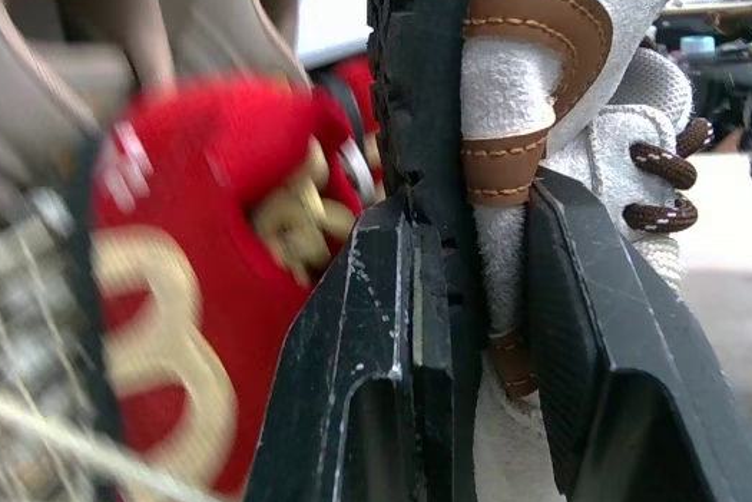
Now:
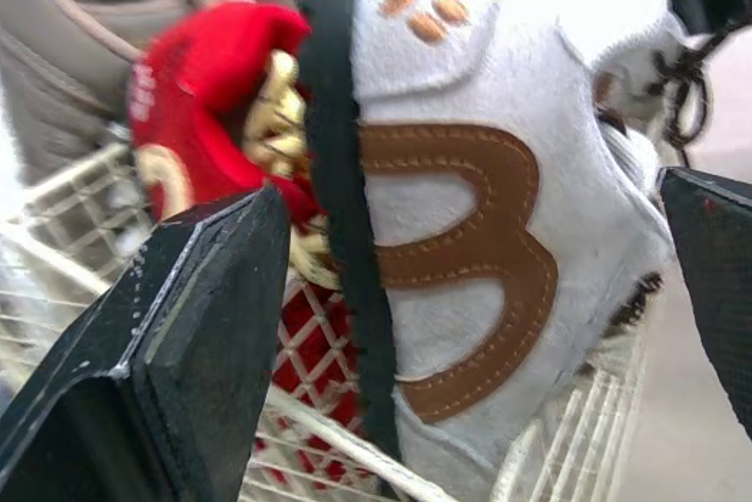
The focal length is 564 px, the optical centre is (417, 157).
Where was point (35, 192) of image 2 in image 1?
out of view
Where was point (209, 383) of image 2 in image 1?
on the gripper
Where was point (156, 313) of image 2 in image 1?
on the gripper
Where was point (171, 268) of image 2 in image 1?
on the gripper
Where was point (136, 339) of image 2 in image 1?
on the gripper
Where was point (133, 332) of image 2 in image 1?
on the gripper
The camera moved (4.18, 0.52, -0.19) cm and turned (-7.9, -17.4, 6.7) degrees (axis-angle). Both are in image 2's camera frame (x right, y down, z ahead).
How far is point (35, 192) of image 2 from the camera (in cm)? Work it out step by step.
Match in image 1: out of view, so can't triangulate
Depth by eye ~ 16.7 cm
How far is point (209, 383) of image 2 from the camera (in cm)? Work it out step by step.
Match in image 1: it moves with the camera, so can't triangulate
Depth by eye ~ 6.5 cm
